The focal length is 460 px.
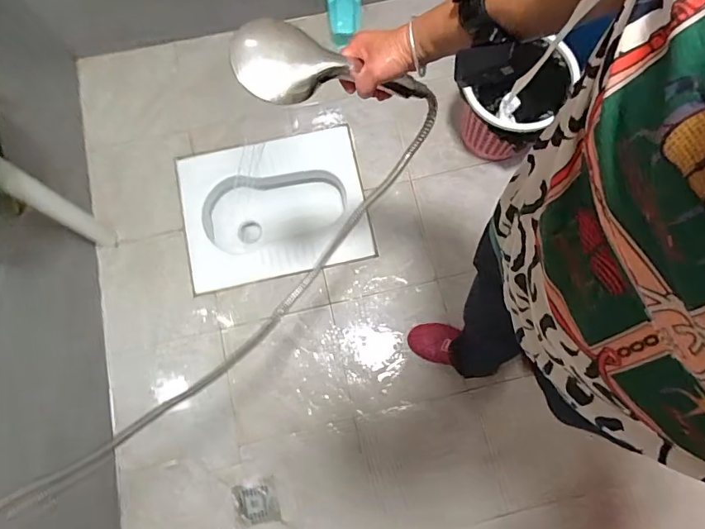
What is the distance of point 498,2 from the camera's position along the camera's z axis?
16.08 inches

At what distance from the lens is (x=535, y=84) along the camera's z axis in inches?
40.97

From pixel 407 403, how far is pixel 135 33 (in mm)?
1309

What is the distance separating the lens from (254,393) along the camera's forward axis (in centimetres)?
125.1

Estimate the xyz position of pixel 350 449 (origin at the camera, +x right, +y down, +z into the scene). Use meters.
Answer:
(-0.006, 0.487, 1.225)

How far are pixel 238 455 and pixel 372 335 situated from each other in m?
0.47

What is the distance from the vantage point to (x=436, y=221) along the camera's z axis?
131.8 cm

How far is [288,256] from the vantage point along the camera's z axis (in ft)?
4.30

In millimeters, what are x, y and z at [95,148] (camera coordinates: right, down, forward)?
(-744, -336, 1360)

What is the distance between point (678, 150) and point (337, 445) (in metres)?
1.18

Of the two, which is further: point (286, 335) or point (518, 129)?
point (286, 335)

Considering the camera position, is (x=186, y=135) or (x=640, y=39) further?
(x=186, y=135)

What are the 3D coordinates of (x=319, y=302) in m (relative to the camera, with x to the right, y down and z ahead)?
(-0.092, 0.107, 1.292)

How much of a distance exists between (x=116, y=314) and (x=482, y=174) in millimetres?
1095

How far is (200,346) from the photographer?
4.118 feet

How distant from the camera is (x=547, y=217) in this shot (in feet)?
1.00

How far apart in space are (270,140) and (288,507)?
3.340 ft

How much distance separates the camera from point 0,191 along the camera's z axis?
0.90 metres

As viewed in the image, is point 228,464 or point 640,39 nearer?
point 640,39

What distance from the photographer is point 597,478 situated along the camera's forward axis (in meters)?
1.18

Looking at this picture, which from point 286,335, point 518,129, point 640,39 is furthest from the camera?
point 286,335

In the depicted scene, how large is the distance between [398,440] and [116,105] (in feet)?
4.12

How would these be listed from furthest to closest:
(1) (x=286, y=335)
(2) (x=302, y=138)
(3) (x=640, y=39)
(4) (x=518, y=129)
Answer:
(2) (x=302, y=138) → (1) (x=286, y=335) → (4) (x=518, y=129) → (3) (x=640, y=39)
